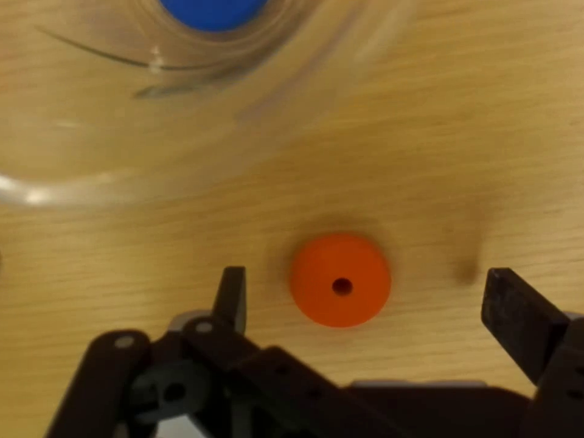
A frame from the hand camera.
What's the distance from my viewpoint to the grained tabletop at (x=530, y=152)? Reply in plain English. By my estimate, the grained tabletop at (x=530, y=152) is 15.5 centimeters from the camera.
How far is the spot at (x=568, y=416) from the grained tabletop at (x=530, y=152)? Reply in plain English. Between the spot at (x=568, y=416) and the grained tabletop at (x=530, y=152), the distance is 10.1 centimeters.
Estimate, in the real 3D scene, the distance from the spot at (x=440, y=221) to the spot at (x=190, y=182). Reply in plain English. distance from the spot at (x=440, y=221) to the spot at (x=190, y=182) is roughly 9.3 centimeters
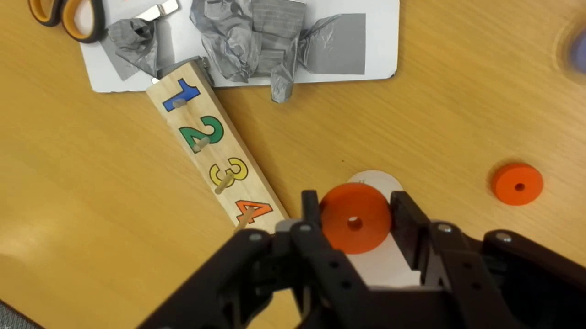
What's the distance from my viewpoint to the orange disc at (x=341, y=207)? Reply in plain English. By my estimate, the orange disc at (x=341, y=207) is 15.7 centimeters from the camera.
How far is the spot at (x=345, y=270) from the orange disc at (x=341, y=207)? Reply in plain English. Between the spot at (x=345, y=270) and the orange disc at (x=341, y=207), the distance is 6.4 centimeters.
Estimate, in the real 3D scene, the distance from the spot at (x=368, y=32) to the spot at (x=104, y=237). Reply in plain English. distance from the spot at (x=368, y=32) to the spot at (x=104, y=237) is roughly 37.1 centimeters
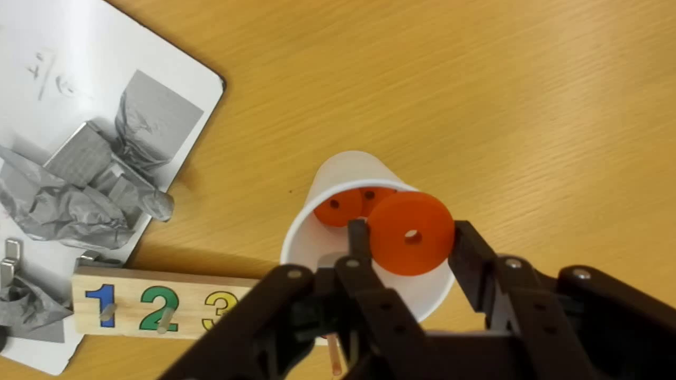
What's the distance from my viewpoint to the spot at (x=476, y=182)? Reply in plain English. By my estimate, the spot at (x=476, y=182) is 29.7 centimeters from the camera.
How far is the spot at (x=106, y=254) from the wooden peg board at (x=190, y=311)? Reply in plain English. Between the spot at (x=106, y=254) and the wooden peg board at (x=190, y=311), the distance is 7.5 centimeters.
Estimate, in the real 3D scene, the distance from the spot at (x=476, y=182) to the spot at (x=197, y=253). Reply in plain English. distance from the spot at (x=476, y=182) to the spot at (x=197, y=253) is roughly 22.2 centimeters
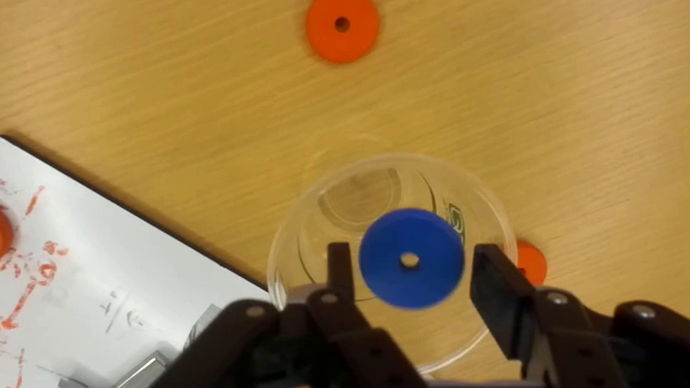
What's the distance from my viewpoint to the blue disc at (x=411, y=280)? Reply in plain English. By my estimate, the blue disc at (x=411, y=280) is 16.1 centimeters from the camera.
How far is the spot at (x=532, y=111) from the blue disc at (x=411, y=280)? Reply in plain English. Between the spot at (x=532, y=111) and the blue disc at (x=411, y=280), the distance is 16.4 centimeters.
Estimate, in the real 3D scene, the distance from the spot at (x=298, y=149) to the spot at (x=685, y=294). Reply in plain English. distance from the spot at (x=298, y=149) to the spot at (x=685, y=294) is roughly 27.3 centimeters
